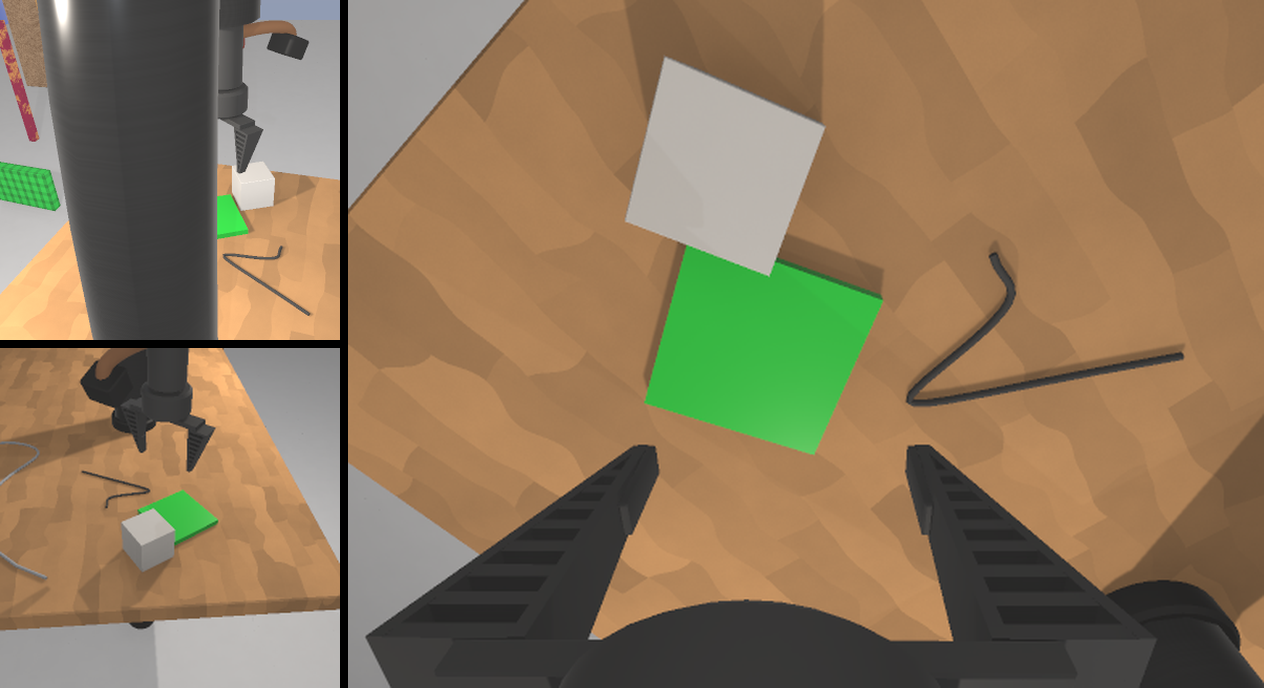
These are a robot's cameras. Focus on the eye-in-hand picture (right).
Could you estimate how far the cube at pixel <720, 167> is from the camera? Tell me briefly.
The camera is 16.4 centimeters from the cube at pixel <720, 167>.

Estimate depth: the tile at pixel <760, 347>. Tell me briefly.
It's 23.4 centimeters away.

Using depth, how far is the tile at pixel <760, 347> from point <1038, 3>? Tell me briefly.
It's about 16.5 centimeters.

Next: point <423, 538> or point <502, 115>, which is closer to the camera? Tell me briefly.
Point <502, 115> is the nearer one.

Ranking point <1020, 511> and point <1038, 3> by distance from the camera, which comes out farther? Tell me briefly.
Point <1020, 511> is further.

